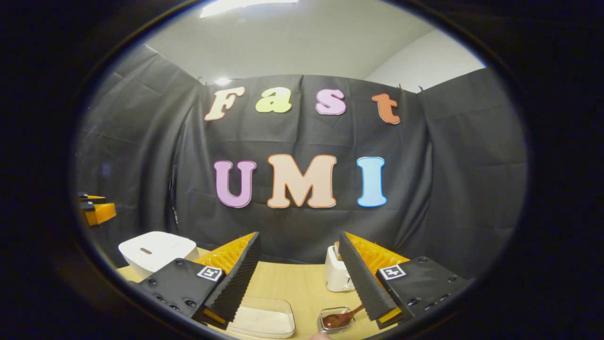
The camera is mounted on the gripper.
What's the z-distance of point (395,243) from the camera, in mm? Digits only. 565
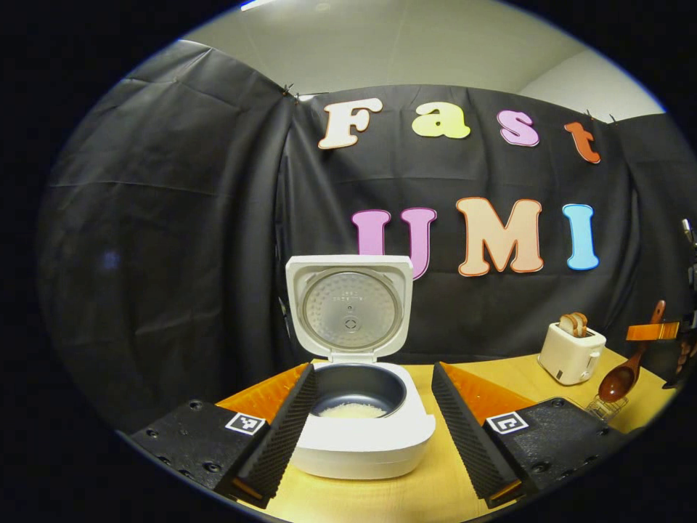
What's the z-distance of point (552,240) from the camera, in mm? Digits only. 602
